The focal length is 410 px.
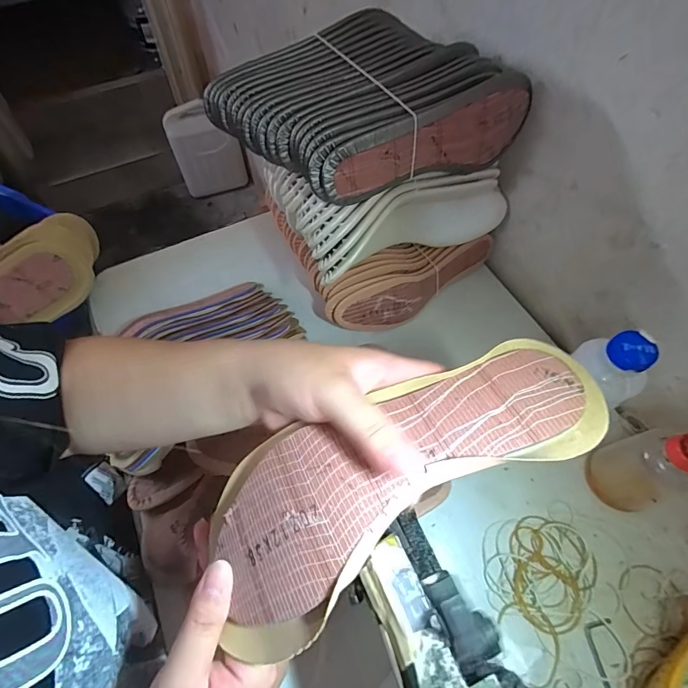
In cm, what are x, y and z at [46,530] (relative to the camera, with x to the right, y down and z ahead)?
(-18.7, 11.7, 25.0)

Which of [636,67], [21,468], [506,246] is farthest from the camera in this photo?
[506,246]

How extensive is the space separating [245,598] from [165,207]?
186.1 cm

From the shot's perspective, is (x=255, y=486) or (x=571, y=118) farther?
(x=571, y=118)

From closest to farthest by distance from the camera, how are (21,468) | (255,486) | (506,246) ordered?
(255,486), (21,468), (506,246)

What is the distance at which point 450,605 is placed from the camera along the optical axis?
0.216 metres

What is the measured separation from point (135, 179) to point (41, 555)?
5.904 ft

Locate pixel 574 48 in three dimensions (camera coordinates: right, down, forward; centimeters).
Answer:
(19.2, -24.7, 34.8)

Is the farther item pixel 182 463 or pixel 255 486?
pixel 182 463

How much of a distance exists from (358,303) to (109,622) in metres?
0.356

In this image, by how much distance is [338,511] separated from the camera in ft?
0.685

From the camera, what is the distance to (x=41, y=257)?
457mm

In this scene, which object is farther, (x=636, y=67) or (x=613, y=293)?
(x=613, y=293)

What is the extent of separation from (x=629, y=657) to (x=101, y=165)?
202.9 centimetres

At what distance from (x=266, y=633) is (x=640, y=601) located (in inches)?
14.22

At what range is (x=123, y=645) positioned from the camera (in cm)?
25.5

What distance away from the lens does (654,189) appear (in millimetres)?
355

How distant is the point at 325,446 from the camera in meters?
0.227

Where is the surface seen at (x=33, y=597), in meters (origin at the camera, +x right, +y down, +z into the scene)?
(-0.162, 0.132, 0.207)

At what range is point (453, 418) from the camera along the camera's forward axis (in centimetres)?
23.3

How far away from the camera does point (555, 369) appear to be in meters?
0.239

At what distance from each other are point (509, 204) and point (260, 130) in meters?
0.292

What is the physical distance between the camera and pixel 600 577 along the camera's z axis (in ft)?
1.284
